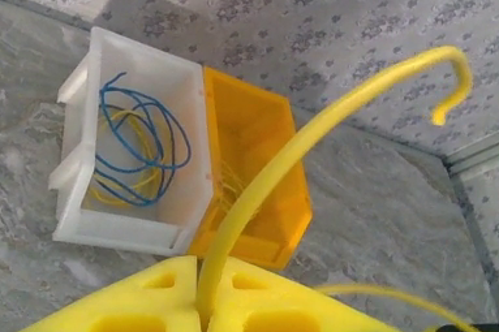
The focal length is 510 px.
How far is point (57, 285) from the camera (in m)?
0.407
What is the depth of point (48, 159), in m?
0.458
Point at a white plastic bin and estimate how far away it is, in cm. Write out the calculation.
Position in the image: (160, 229)
Endpoints: (124, 249), (146, 46)
Size in pixels = sqrt((146 - 124)^2 + (249 - 46)^2) = 204 px
Physical size: about 18.6 cm
Depth = focal length * physical size / size in pixels = 510 * 18.6 / 204 = 46.5 cm
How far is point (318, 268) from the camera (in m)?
0.586
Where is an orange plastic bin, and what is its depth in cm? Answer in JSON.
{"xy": [250, 119], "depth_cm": 58.7}
